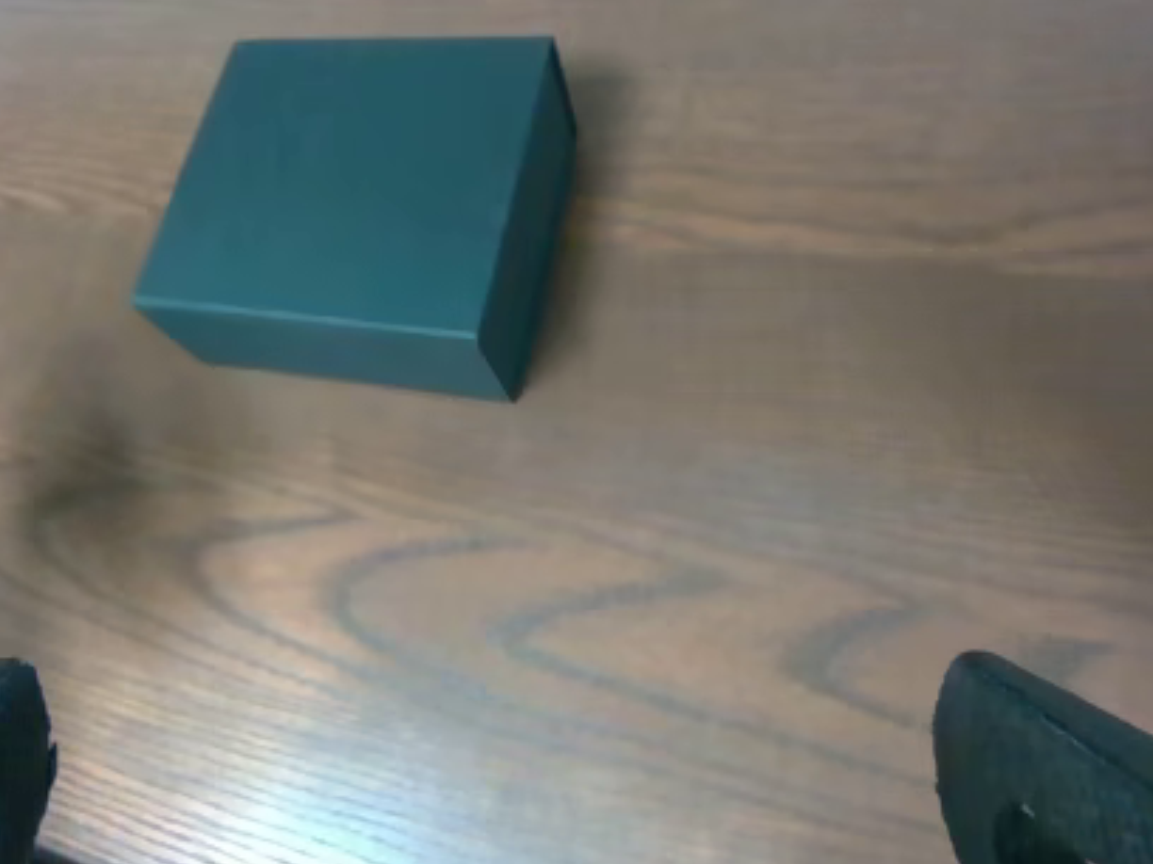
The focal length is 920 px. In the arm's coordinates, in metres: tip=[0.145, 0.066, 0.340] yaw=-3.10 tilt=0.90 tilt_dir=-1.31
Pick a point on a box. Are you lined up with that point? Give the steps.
Box: at (351, 252)
Going straight down, the gripper lands at: (693, 801)
Offset right in the image ≈ -0.143 m
Offset up in the image ≈ 0.254 m
Image right, in the arm's axes = (cos(yaw), sin(yaw)) = (cos(-3.10), sin(-3.10)) = (-0.999, -0.042)
Image up, in the arm's axes = (-sin(yaw), cos(yaw)) = (0.042, -0.999)
Move = offset right × image right + offset up × image up = -0.143 × (-0.999, -0.042) + 0.254 × (0.042, -0.999) = (0.154, -0.248) m
New position = tip + move = (0.145, 0.066) + (0.154, -0.248) = (0.299, -0.182) m
Length of the move = √(0.154² + (-0.248)²) = 0.292 m
Lined up (within 0.02 m)? 0.292 ≥ 0.02, so no
